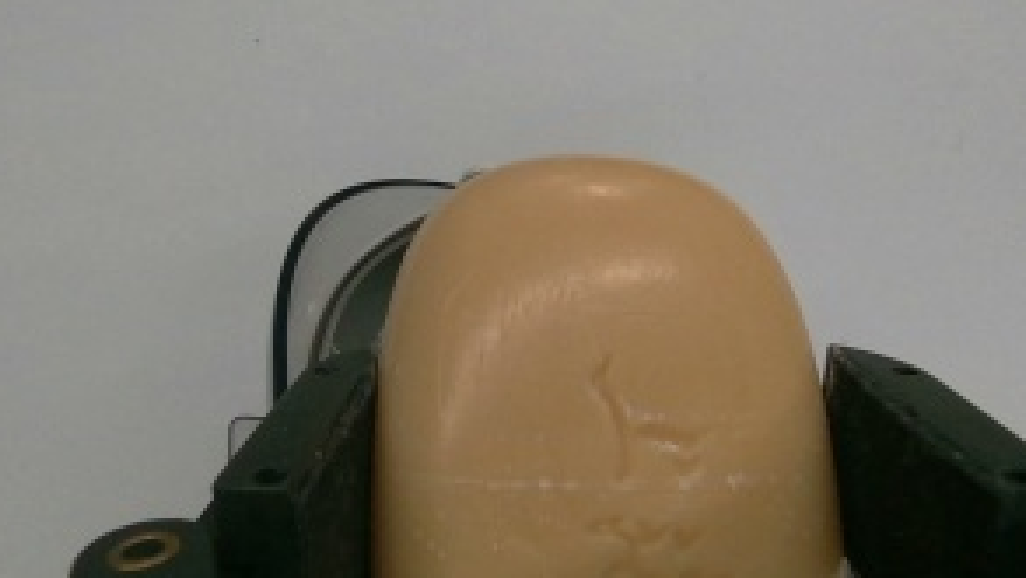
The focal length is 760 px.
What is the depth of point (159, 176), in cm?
20.9
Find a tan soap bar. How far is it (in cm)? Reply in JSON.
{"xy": [611, 562], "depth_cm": 7.9}
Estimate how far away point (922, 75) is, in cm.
23.1
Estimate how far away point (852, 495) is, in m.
0.09
